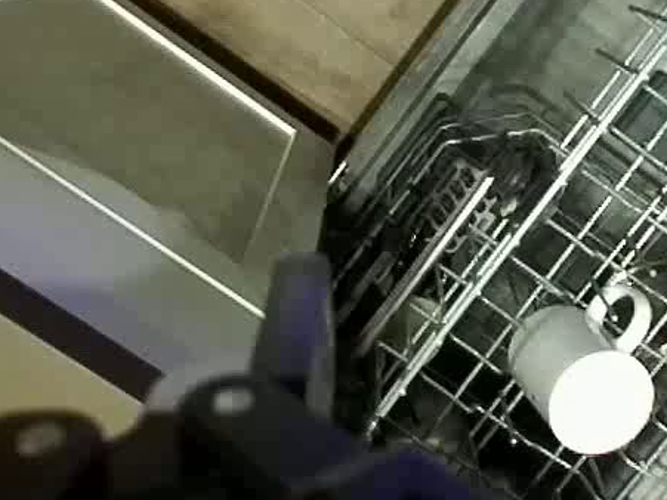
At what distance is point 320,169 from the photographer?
4.307ft

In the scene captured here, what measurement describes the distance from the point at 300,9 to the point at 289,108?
0.138 metres

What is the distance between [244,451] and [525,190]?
2.337 feet

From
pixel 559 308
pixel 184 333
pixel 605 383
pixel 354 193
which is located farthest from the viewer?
pixel 354 193

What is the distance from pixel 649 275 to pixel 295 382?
824 millimetres

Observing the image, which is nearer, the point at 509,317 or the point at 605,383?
the point at 605,383

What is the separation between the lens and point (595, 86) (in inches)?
46.07

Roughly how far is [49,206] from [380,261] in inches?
14.80

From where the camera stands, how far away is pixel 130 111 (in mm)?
1004

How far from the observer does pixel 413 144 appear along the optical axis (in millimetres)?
1220

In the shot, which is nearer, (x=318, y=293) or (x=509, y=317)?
(x=318, y=293)

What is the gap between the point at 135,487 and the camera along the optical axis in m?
0.115

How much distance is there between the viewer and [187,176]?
3.088 feet

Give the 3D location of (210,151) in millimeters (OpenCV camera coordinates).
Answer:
(-117, -96, 1059)

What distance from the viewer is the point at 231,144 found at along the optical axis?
1134 millimetres

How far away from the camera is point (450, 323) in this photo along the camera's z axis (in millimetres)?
693

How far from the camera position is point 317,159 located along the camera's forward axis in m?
1.359

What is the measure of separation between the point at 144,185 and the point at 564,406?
359 mm

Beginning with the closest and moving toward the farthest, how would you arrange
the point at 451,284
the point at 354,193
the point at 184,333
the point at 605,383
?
the point at 184,333 < the point at 605,383 < the point at 451,284 < the point at 354,193

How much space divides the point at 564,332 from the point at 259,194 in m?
0.358

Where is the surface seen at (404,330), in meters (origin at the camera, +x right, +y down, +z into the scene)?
(0.060, 0.067, 0.906)

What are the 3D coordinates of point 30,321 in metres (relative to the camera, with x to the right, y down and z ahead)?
(-0.149, 0.035, 0.558)
